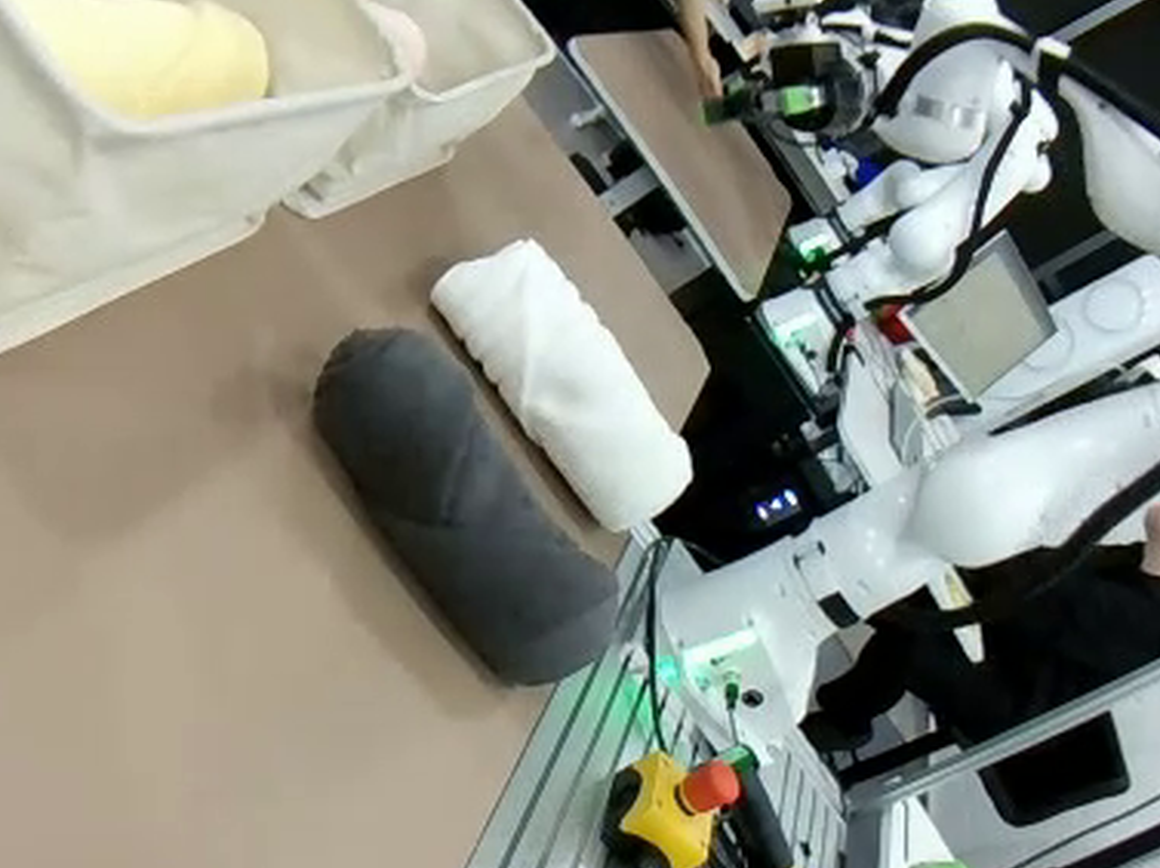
* **the dark grey towel seen at (x=530, y=604) size along longest axis:** 0.210 m
* **width (the dark grey towel seen at (x=530, y=604)):** 0.075 m
* **depth order the yellow towel seen at (x=149, y=53) vs the dark grey towel seen at (x=530, y=604) - farther:** the dark grey towel
